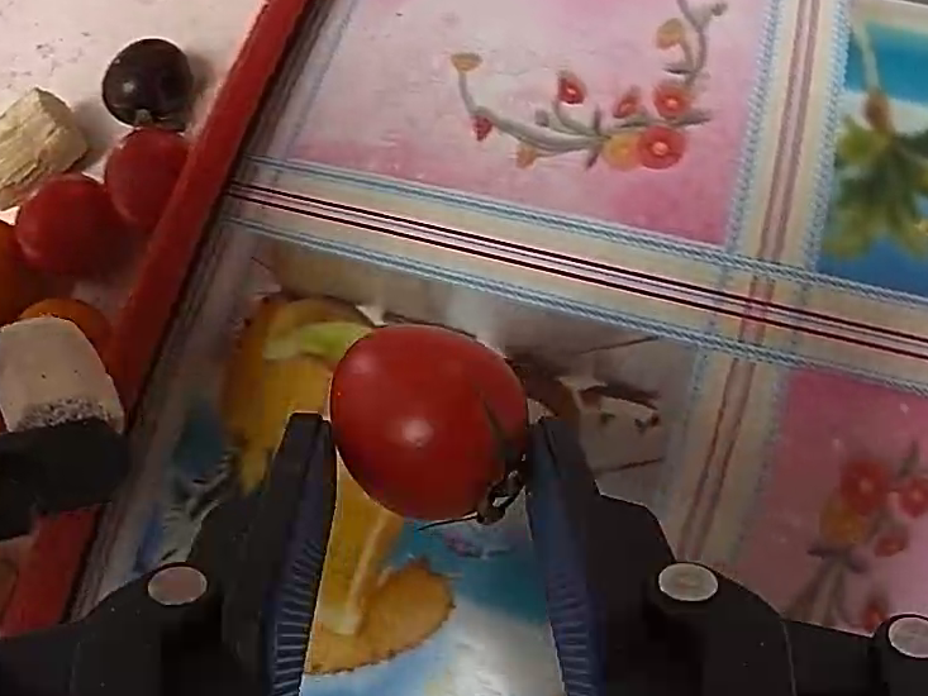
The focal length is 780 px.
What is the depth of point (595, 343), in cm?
17.4
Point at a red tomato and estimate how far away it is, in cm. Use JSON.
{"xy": [427, 420], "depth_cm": 11.0}
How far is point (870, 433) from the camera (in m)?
0.145
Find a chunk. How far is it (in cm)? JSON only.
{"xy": [51, 373], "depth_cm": 13.6}
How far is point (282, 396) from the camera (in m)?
0.196
